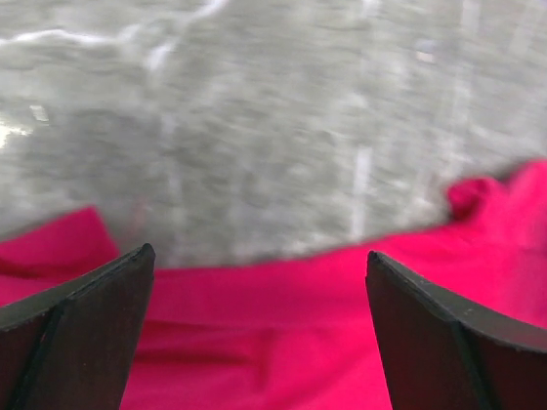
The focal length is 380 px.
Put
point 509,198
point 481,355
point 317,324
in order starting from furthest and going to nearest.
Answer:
point 509,198
point 317,324
point 481,355

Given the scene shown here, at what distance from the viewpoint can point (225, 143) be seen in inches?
8.12

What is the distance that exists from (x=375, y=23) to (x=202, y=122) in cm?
13.5

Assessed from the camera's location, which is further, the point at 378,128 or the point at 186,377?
the point at 378,128

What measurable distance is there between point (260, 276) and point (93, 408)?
129 mm

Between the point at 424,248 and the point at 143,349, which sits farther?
the point at 424,248

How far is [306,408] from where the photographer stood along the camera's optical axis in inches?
9.98

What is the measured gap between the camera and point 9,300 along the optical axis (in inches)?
6.22

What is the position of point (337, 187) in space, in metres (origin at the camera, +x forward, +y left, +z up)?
(0.248, -0.041, 0.011)

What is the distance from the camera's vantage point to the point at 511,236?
329 millimetres

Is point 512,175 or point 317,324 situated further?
point 512,175

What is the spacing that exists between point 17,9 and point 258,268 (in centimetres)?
16.4

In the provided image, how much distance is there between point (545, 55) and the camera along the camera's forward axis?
1.143 feet

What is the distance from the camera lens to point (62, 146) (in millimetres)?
169

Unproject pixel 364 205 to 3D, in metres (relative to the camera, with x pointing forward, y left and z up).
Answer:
(0.262, -0.062, 0.000)

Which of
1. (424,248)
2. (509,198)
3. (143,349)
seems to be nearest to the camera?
(143,349)

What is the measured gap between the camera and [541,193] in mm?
342

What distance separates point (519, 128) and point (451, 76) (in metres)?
0.105

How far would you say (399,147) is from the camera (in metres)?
0.271

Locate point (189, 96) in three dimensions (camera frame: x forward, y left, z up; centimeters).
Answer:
(19.4, 4.2, 5.5)

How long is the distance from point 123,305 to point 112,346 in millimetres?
13

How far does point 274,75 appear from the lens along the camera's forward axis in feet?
0.708

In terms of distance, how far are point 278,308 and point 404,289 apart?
0.138m
